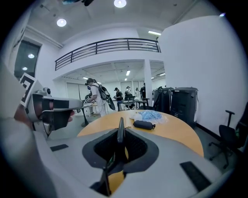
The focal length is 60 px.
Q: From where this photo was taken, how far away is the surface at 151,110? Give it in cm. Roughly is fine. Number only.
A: 66
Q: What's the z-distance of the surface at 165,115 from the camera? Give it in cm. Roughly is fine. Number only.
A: 57
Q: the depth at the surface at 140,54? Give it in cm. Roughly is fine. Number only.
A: 199
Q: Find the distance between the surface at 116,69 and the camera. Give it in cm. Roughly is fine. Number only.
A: 317
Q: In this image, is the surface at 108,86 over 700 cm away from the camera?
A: no
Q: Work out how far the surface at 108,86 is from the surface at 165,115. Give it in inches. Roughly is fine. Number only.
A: 181
